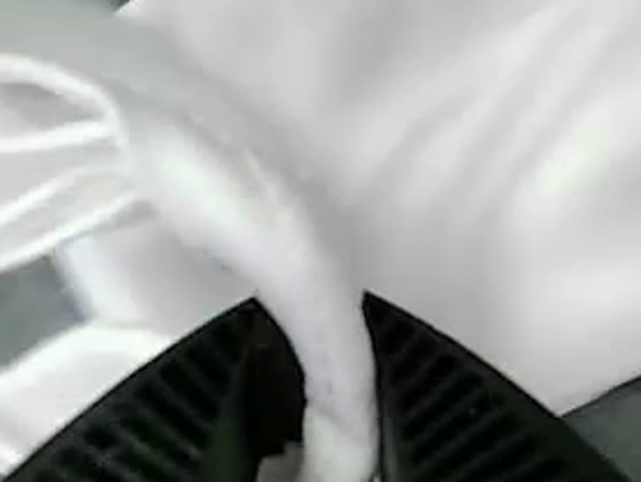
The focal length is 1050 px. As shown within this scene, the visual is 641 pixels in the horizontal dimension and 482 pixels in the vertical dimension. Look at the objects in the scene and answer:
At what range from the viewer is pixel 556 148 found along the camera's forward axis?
0.219 meters

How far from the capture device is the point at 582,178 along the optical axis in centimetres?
22.0

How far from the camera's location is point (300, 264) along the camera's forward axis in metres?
0.133

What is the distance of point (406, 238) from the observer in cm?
22.1

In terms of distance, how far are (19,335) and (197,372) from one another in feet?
0.466

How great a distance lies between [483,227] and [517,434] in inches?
4.81

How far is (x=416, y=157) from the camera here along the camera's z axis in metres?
0.220

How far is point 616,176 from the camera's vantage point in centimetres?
22.0

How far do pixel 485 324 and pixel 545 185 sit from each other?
0.032 meters

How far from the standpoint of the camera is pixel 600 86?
21.8 cm

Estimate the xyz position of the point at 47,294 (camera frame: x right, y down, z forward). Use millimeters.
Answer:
(-62, 12, 244)

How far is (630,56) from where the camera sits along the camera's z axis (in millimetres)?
218

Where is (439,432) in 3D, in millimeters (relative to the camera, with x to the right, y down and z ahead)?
(12, 18, 104)

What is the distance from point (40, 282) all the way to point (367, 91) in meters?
0.088

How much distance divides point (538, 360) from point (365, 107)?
0.066 meters

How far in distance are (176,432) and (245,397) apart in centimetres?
1.3

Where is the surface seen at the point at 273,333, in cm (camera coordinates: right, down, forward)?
(-0.6, 1.1, 12.5)

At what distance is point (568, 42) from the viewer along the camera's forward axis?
8.58 inches
